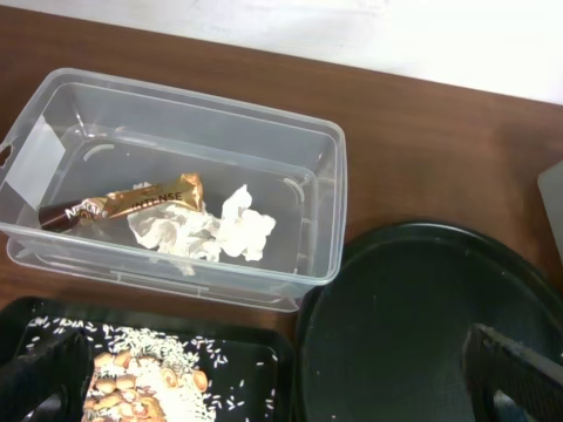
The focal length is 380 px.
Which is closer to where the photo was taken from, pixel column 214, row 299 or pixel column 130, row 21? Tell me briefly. Pixel column 214, row 299 is closer.
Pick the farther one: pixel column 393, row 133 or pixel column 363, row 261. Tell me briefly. The farther one is pixel column 393, row 133.
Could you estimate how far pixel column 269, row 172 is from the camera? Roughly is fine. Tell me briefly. Close to 49 centimetres.
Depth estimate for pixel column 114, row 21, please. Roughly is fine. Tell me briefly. Its depth is about 58 centimetres.
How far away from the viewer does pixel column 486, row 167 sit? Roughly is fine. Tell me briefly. The camera is 57 centimetres from pixel column 486, row 167.
